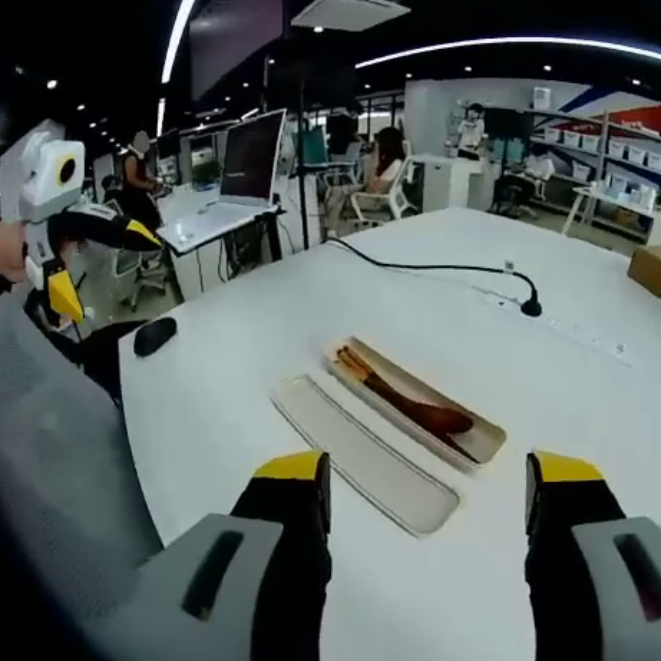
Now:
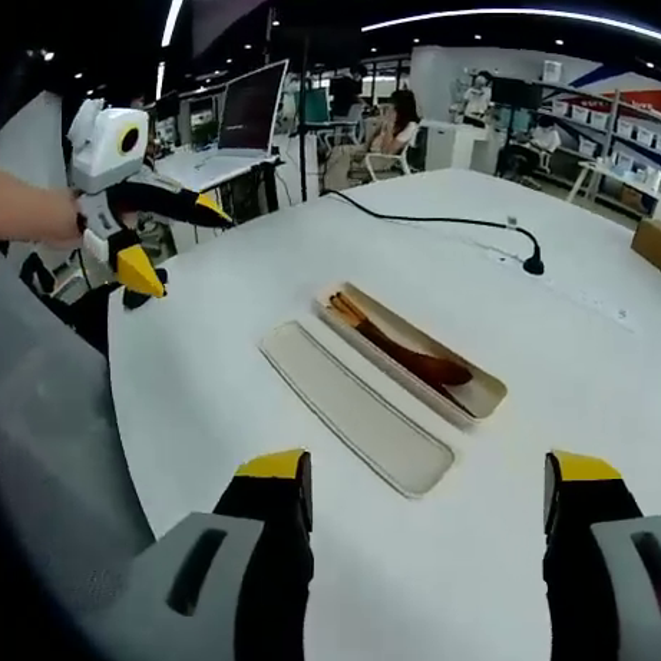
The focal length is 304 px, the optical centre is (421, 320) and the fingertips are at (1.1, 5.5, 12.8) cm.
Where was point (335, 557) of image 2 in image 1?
[350, 589]
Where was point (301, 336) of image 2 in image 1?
[312, 389]
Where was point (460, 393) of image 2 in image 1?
[463, 440]
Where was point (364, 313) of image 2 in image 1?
[371, 366]
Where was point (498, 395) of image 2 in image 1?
[498, 440]
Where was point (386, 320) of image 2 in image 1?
[391, 373]
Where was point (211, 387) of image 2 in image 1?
[228, 436]
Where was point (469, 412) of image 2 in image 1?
[471, 457]
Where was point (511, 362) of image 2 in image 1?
[512, 405]
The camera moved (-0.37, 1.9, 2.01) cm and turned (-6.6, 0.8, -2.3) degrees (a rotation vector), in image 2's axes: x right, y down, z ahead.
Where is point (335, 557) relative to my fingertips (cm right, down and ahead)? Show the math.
Same point in image 1: (350, 589)
Lens distortion: too large to triangulate
Depth by eye ≈ 15.7 cm
Right of the camera ≈ -6.0 cm
Down from the camera ≈ 16.6 cm
From the fingertips = (right, down, depth) − fingertips = (-6.0, 16.6, 15.7) − (1.1, 5.5, 12.8) = (-7.1, 11.1, 2.9) cm
Would the fingertips close on that exact spot? no
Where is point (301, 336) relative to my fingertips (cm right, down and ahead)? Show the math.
Same point in image 1: (312, 389)
Lens distortion: too large to triangulate
Depth by eye ≈ 32.0 cm
Right of the camera ≈ -13.4 cm
Down from the camera ≈ 1.8 cm
From the fingertips = (right, down, depth) − fingertips = (-13.4, 1.8, 32.0) − (1.1, 5.5, 12.8) = (-14.5, -3.7, 19.2) cm
Would the fingertips close on that exact spot? no
